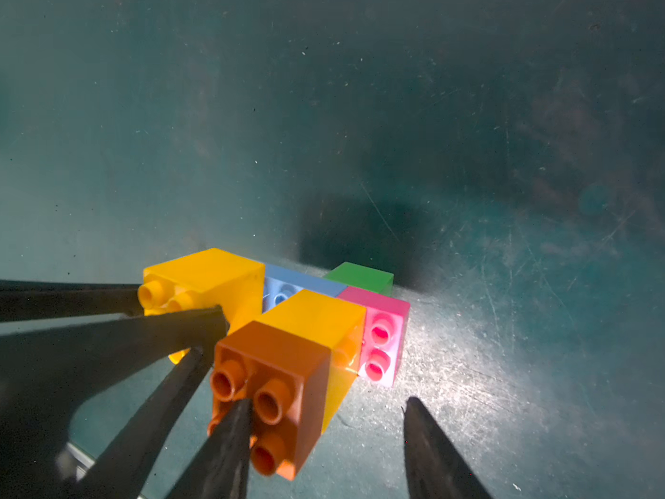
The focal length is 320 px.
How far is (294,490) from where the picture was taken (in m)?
0.236

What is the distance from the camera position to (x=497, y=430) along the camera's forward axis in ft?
0.593

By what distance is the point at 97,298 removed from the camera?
0.117m

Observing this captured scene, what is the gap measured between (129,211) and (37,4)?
0.182 meters

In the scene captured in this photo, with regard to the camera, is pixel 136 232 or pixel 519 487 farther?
pixel 136 232

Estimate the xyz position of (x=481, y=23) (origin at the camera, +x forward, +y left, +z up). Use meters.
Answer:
(0.152, -0.070, 0.101)

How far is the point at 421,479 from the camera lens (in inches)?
3.20

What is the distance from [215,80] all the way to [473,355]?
0.222 meters

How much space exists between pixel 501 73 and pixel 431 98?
32 millimetres

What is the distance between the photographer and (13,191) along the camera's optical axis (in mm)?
298

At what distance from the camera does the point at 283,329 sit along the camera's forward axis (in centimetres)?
10.0

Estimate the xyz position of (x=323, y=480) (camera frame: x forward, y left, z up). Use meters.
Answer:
(0.226, 0.007, -0.148)

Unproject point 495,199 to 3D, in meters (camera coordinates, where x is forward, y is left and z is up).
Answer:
(0.162, -0.081, 0.024)

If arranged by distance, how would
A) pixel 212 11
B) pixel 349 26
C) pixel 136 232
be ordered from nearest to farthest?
pixel 349 26
pixel 212 11
pixel 136 232

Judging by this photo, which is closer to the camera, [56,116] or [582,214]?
[582,214]

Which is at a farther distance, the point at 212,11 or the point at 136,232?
the point at 136,232

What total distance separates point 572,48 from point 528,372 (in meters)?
0.144

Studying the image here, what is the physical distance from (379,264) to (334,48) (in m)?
0.117

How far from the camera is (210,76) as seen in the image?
20.4 centimetres

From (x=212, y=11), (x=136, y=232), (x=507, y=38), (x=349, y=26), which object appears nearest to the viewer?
(x=507, y=38)

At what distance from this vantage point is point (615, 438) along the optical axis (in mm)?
163

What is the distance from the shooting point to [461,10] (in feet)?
0.505
